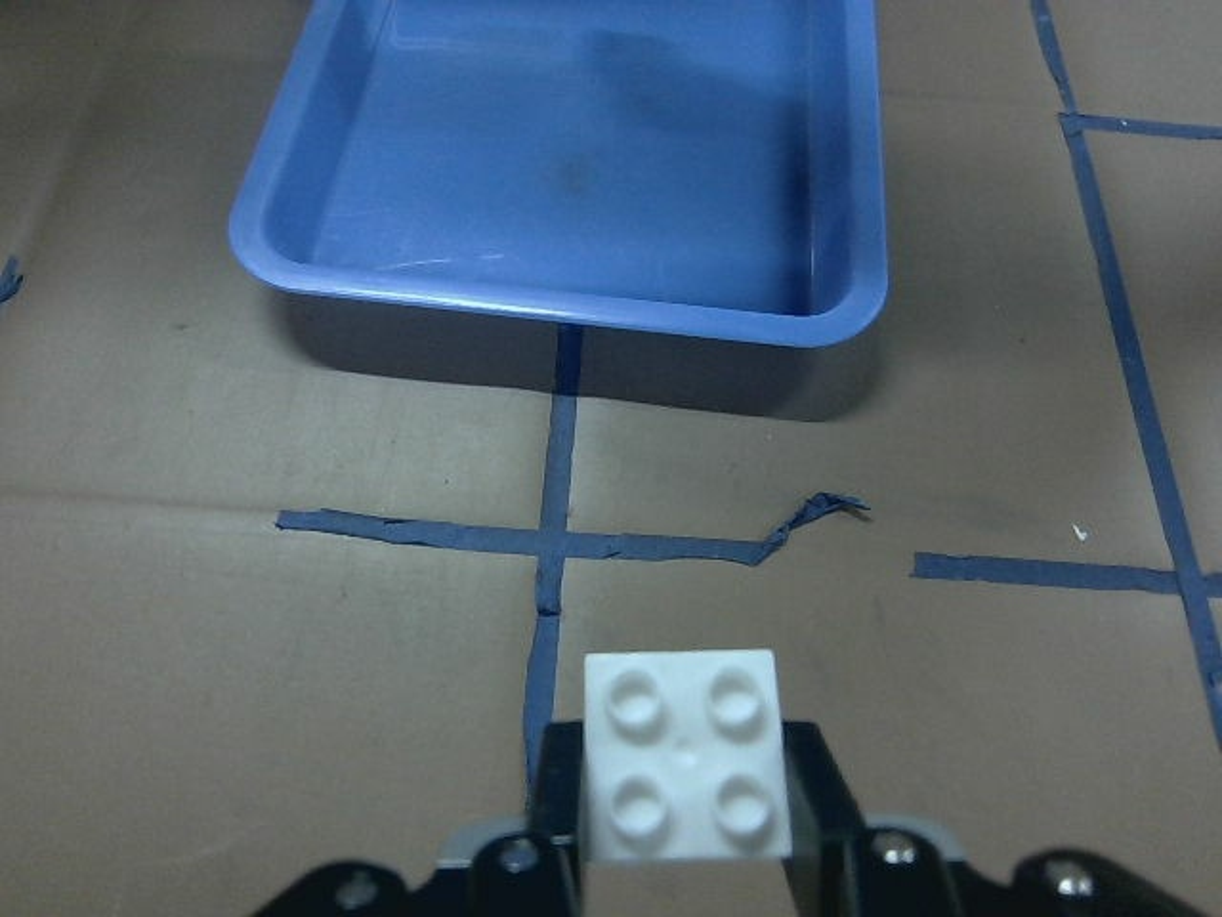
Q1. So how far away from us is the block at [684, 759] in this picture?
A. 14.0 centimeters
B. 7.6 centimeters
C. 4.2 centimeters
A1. A

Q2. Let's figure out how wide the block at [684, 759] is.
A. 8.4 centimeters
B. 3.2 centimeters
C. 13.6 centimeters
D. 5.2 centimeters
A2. B

